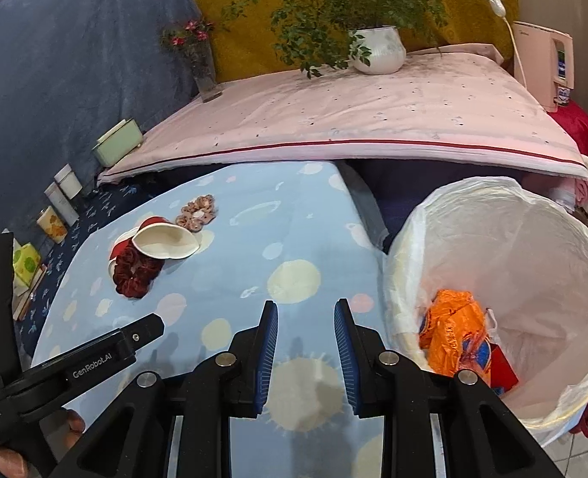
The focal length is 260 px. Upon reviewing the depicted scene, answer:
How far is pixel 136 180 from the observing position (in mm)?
743

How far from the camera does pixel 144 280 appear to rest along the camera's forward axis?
30.2 cm

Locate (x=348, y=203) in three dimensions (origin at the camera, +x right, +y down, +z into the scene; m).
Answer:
(0.066, -0.044, 0.313)

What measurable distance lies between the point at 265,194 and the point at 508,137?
358 mm

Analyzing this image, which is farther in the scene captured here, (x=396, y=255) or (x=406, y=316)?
(x=396, y=255)

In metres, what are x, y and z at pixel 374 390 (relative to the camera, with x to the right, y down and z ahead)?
(0.024, 0.045, 0.066)

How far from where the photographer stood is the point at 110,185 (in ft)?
2.772

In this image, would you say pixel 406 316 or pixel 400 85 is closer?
pixel 406 316

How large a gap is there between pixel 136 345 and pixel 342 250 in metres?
0.198

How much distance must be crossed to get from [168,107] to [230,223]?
1055 millimetres

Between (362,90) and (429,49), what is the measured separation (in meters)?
0.461

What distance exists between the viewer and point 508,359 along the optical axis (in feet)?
0.889

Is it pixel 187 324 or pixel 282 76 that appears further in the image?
pixel 282 76

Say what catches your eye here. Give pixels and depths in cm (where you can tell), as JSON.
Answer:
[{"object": "lined bin", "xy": [567, 256]}, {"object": "orange wrapper", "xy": [457, 334], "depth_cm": 28.5}]

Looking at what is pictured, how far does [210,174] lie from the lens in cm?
49.1

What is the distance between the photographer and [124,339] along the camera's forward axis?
0.379ft

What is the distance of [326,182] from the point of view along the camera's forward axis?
0.350 meters

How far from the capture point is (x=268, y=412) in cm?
16.8
